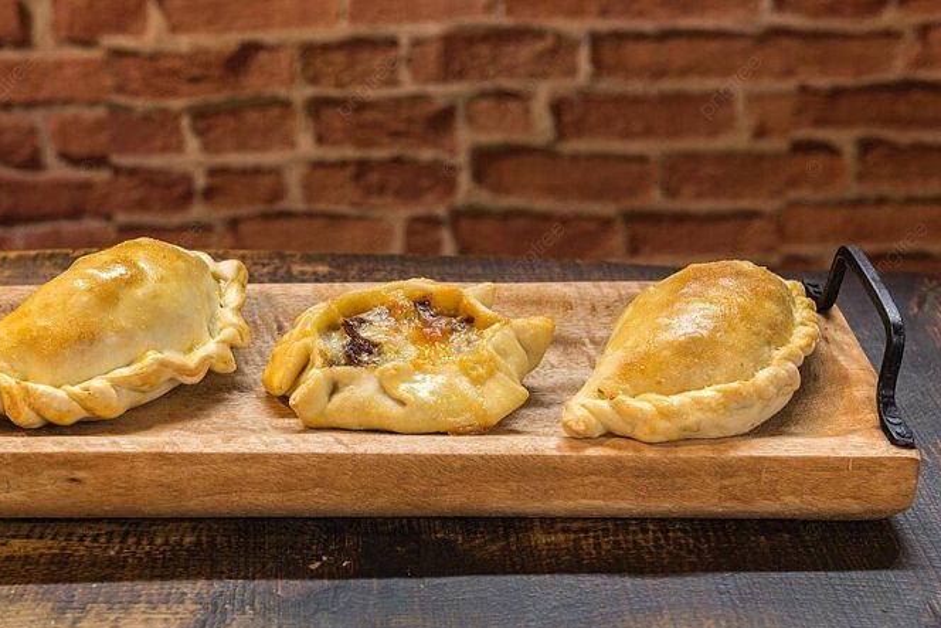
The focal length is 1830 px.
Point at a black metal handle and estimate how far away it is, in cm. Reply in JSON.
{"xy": [890, 333], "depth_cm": 81.0}
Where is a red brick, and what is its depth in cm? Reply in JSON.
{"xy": [747, 54], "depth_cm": 119.8}
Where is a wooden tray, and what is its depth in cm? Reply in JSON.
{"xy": [397, 474], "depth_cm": 78.1}
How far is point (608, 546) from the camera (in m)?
0.791
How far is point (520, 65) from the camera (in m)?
1.203
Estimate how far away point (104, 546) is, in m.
0.791
